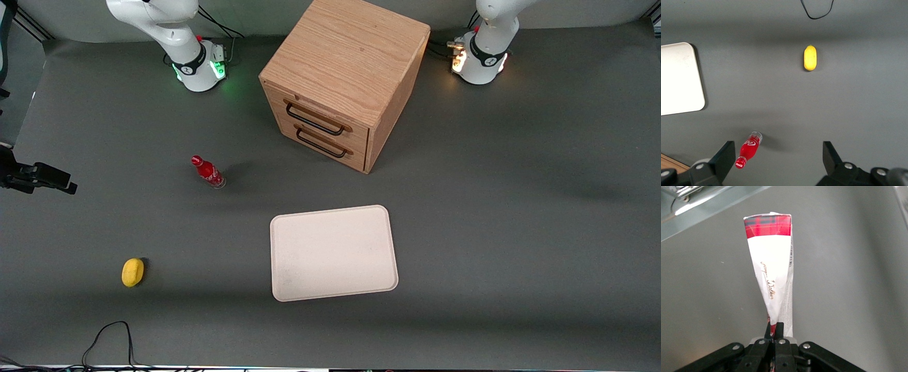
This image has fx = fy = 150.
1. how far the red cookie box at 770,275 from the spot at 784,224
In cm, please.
About 4.6 cm.
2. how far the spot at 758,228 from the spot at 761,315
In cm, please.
About 51.7 cm.
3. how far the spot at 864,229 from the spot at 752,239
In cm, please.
About 51.9 cm.
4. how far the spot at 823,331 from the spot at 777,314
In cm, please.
About 49.7 cm.
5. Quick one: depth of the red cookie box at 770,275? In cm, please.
About 13.4 cm.
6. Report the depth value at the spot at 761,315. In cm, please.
About 60.9 cm.
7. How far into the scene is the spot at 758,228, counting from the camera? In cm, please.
About 13.2 cm.
